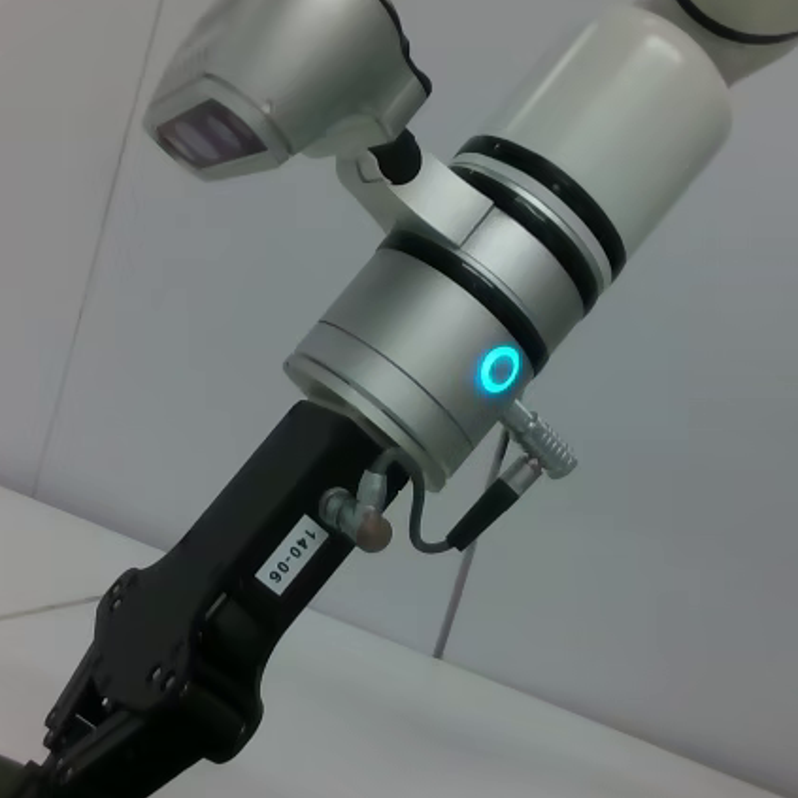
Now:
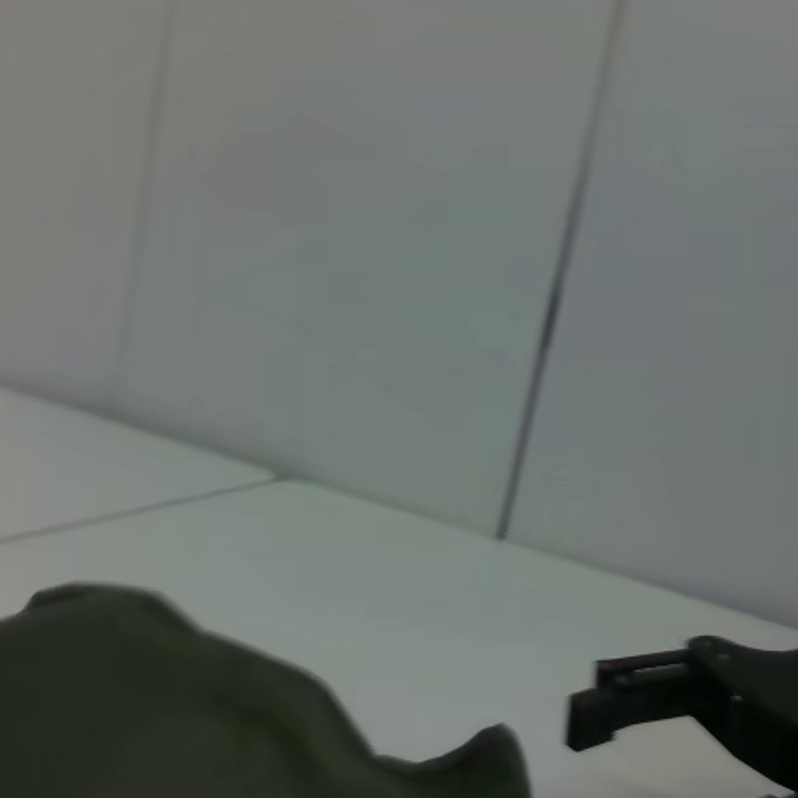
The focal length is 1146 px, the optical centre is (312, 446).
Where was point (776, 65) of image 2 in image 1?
[752, 194]
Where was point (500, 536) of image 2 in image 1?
[439, 655]
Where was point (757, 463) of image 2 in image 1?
[711, 599]
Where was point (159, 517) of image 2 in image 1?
[77, 616]
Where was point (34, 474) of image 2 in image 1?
out of view
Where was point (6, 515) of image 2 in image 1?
out of view
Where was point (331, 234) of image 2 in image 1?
[283, 323]
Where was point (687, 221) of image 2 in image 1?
[653, 344]
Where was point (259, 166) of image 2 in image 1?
[214, 246]
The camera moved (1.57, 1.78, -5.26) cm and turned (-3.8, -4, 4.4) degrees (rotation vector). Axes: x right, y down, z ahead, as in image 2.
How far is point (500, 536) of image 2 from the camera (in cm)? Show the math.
In image 1: (439, 655)
Lens distortion: small
With the camera's turn undone = (439, 655) rotated by (3.8, 4, -4.4) degrees = (532, 566)
Shift in x = 532 − 500 = 32 px
Pixels from centre = 532 − 312 = 220 px
Depth = (focal length × move right − pixels from centre × move ahead) ÷ shift = (1146 × 1.57 − 220 × (-5.26)) ÷ 32 = (1799.22 − (-1157.2)) ÷ 32 = 2956.42 ÷ 32 = 92.4 cm
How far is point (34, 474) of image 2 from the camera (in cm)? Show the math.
In image 1: out of view, so can't triangulate
Estimated depth ≈ 81.8 cm
